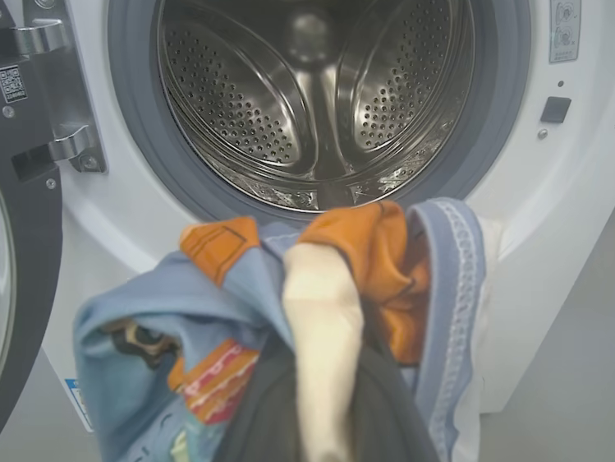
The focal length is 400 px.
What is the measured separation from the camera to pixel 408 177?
40.9cm

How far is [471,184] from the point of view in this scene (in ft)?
1.21

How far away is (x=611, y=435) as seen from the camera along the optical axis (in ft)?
1.82

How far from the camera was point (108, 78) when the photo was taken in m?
0.30

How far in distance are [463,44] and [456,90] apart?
42mm

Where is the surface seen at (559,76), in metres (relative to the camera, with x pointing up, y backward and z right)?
(0.128, -0.314, 0.208)

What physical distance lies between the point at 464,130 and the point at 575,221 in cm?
14.6

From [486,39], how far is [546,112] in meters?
0.08

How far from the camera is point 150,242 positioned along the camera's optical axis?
386 mm

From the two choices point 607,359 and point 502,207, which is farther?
point 607,359

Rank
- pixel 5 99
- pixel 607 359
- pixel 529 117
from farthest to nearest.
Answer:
pixel 607 359 > pixel 529 117 > pixel 5 99

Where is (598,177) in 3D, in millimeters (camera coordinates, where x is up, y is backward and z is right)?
(49, -348, 267)

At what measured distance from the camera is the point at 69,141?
298 mm

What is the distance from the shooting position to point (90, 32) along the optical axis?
28.1cm

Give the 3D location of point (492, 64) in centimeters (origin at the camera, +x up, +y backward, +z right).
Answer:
(13.7, -31.6, 15.1)

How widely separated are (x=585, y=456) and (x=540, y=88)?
0.52 m

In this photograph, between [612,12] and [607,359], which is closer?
[612,12]

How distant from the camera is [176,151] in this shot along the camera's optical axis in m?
0.34

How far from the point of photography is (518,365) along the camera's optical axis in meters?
0.50

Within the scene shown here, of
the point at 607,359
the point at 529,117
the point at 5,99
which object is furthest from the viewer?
the point at 607,359

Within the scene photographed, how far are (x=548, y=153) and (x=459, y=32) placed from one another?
136mm

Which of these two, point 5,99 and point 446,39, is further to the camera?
point 446,39

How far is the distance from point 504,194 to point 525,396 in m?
0.40
